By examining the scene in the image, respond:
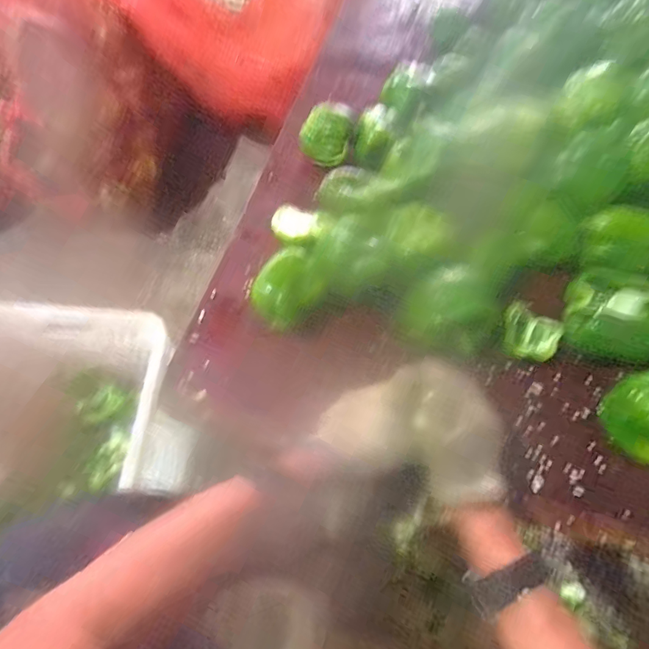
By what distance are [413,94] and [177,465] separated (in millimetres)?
596

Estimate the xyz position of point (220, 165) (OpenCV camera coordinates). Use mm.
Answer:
(-249, -381, 1050)

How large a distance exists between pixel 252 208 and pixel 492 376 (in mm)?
387

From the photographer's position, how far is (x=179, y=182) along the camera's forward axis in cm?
101.2

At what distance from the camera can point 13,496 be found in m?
0.723

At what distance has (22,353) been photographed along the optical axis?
2.287 feet

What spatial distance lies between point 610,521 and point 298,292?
0.401 metres

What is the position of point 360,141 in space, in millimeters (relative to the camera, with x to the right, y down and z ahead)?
(51, -258, 618)

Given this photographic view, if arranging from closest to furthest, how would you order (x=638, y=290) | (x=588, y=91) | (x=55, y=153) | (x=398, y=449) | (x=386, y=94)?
1. (x=398, y=449)
2. (x=638, y=290)
3. (x=588, y=91)
4. (x=386, y=94)
5. (x=55, y=153)

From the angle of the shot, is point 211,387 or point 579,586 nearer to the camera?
point 211,387

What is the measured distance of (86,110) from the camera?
2.919ft

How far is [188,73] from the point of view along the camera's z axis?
952mm

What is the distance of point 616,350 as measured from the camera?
1.621 feet

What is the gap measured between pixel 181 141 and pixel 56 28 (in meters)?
0.298

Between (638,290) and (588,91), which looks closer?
(638,290)

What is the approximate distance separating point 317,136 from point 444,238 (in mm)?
250

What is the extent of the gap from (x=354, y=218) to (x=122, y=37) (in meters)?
0.706

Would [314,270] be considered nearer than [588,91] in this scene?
Yes

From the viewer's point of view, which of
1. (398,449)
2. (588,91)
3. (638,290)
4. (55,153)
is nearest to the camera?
(398,449)

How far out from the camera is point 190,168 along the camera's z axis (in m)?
1.018

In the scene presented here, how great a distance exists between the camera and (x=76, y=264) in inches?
41.49

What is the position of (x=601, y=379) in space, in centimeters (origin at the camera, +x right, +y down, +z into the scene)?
(31.2, 6.2, 49.4)

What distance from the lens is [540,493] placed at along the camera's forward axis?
462 mm
